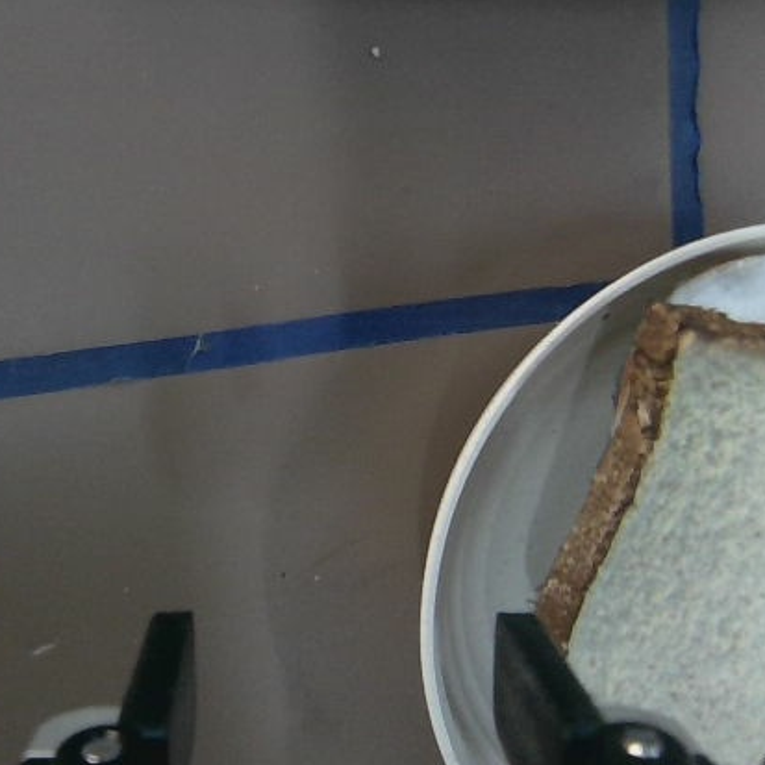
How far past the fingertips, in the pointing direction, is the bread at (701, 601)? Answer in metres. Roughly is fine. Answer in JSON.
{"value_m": 0.05}
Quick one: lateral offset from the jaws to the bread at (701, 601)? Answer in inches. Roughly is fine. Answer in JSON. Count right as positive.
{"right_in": 4}
